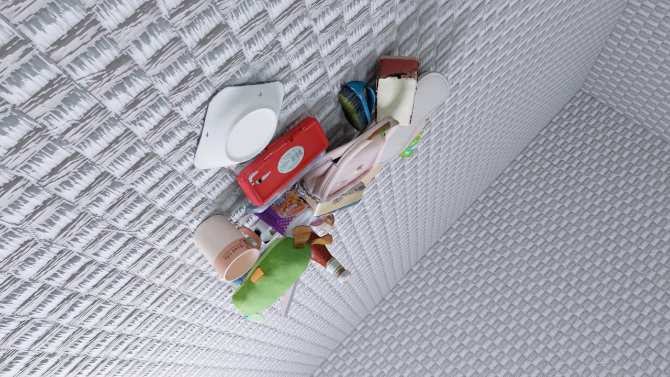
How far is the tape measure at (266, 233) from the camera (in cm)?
109.4
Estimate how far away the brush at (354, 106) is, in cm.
99.5
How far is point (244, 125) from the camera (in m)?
0.775
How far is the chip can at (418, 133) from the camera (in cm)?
126.2
